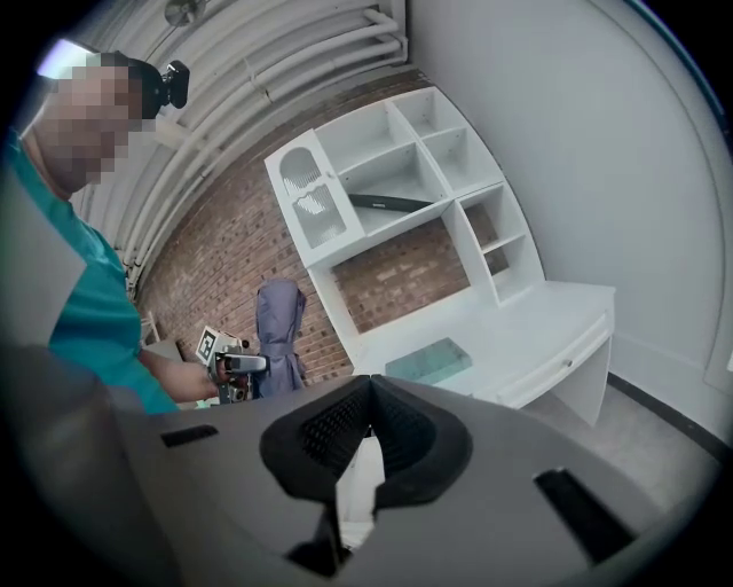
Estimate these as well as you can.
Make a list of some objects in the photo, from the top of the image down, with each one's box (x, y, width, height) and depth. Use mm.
- white desk with shelves: [266, 88, 348, 336], 771 mm
- dark blue folded umbrella: [255, 279, 51, 118], 278 mm

